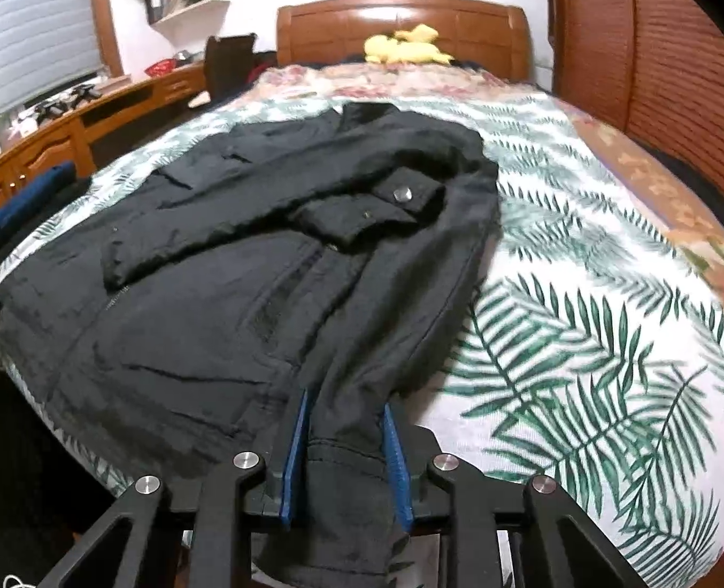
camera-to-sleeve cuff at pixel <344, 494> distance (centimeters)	9.6
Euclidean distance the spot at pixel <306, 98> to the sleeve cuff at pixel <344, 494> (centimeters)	111.2
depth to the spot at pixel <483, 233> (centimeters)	24.0
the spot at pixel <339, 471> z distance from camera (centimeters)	10.1
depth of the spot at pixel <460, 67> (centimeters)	130.5
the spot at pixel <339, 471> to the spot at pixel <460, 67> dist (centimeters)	177.4
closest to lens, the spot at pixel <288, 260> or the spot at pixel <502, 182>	spot at pixel <288, 260>
